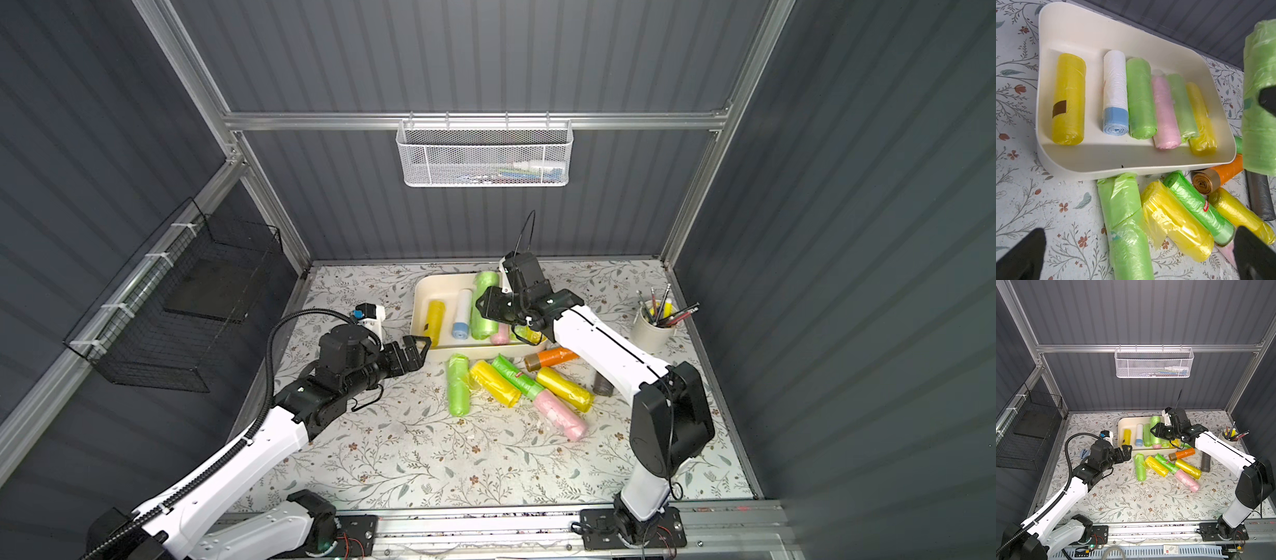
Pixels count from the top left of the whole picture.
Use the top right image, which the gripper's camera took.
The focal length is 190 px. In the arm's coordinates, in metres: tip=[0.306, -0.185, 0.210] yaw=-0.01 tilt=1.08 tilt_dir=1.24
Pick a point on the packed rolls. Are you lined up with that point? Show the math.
Packed rolls: pixel (1164, 111)
Going straight down, the gripper lands at: (1062, 243)
Offset right in the picture ≈ 0.137 m
Offset up in the picture ≈ 0.201 m
Picture right, in the arm's axes = (cos(yaw), sin(yaw)) = (cos(-0.01), sin(-0.01)) = (1.000, -0.010)
Picture up, in the arm's axes = (-sin(yaw), cos(yaw)) = (0.010, 1.000)
Move = offset right · picture right + offset up · picture up = 0.137 · (1.000, -0.010) + 0.201 · (0.010, 1.000) = (0.139, 0.200) m
Goal = tip + move = (0.306, -0.185) + (0.139, 0.200) = (0.445, 0.015) m
Distance to move = √(0.139² + 0.200²) = 0.244 m
Lined up (within 0.02 m)? 0.244 ≥ 0.02, so no
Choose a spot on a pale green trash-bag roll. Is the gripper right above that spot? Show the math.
Pale green trash-bag roll: pixel (1275, 83)
Going straight down, the gripper lands at: (1062, 243)
Offset right in the picture ≈ 0.117 m
Offset up in the picture ≈ 0.113 m
Picture right, in the arm's axes = (cos(yaw), sin(yaw)) = (cos(-0.01), sin(-0.01)) = (1.000, -0.010)
Picture up, in the arm's axes = (-sin(yaw), cos(yaw)) = (0.010, 1.000)
Move = offset right · picture right + offset up · picture up = 0.117 · (1.000, -0.010) + 0.113 · (0.010, 1.000) = (0.118, 0.112) m
Goal = tip + move = (0.306, -0.185) + (0.118, 0.112) = (0.424, -0.073) m
Distance to move = √(0.118² + 0.112²) = 0.163 m
Lined up (within 0.02 m)? 0.163 ≥ 0.02, so no
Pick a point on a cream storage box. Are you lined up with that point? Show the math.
Cream storage box: pixel (1079, 30)
Going straight down, the gripper lands at: (1062, 243)
Offset right in the picture ≈ -0.038 m, after correcting for the viewing angle (in raw pixels, the point is right of the landing spot)
Offset up in the picture ≈ 0.310 m
Picture right, in the arm's axes = (cos(yaw), sin(yaw)) = (cos(-0.01), sin(-0.01)) = (1.000, -0.010)
Picture up, in the arm's axes = (-sin(yaw), cos(yaw)) = (0.010, 1.000)
Move = offset right · picture right + offset up · picture up = -0.038 · (1.000, -0.010) + 0.310 · (0.010, 1.000) = (-0.035, 0.310) m
Goal = tip + move = (0.306, -0.185) + (-0.035, 0.310) = (0.271, 0.125) m
Distance to move = √((-0.035)² + 0.310²) = 0.312 m
Lined up (within 0.02 m)? 0.312 ≥ 0.02, so no
